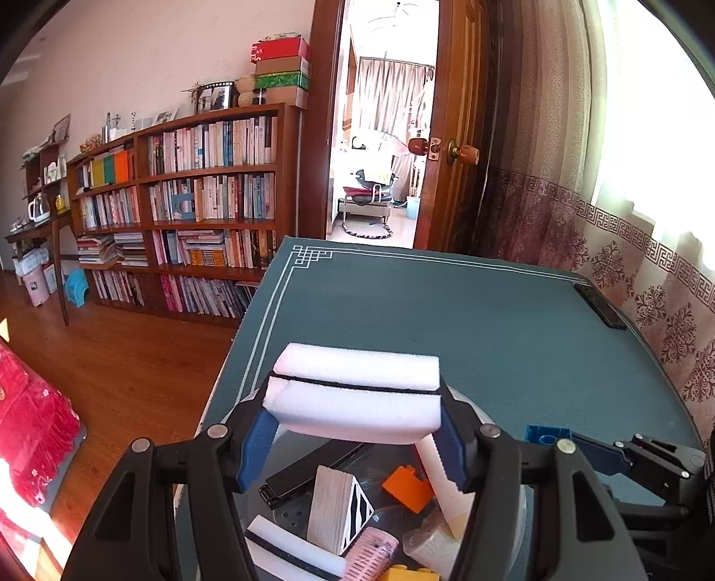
### Give me the depth of the white sponge at <354, 380>. In centimeters, please. No need to be exact. Don't use digits.
Nine centimetres

### How far off is the orange brick at <408, 487> from whoever took this picture? In centimeters, please. No need to be exact. Don't use digits.
Fourteen centimetres

### what is distance of the surface at <282, 482> to the camera
In centimeters, please. No need to be exact. Don't use digits.
Fourteen centimetres

### Can you tell me which is farther away, the surface at <245, 205> or the surface at <351, 340>?
The surface at <245, 205>

### Quick one: depth of the surface at <381, 93>? In centimeters, please. No need to be exact. Don't use digits.
Three hundred sixty-four centimetres

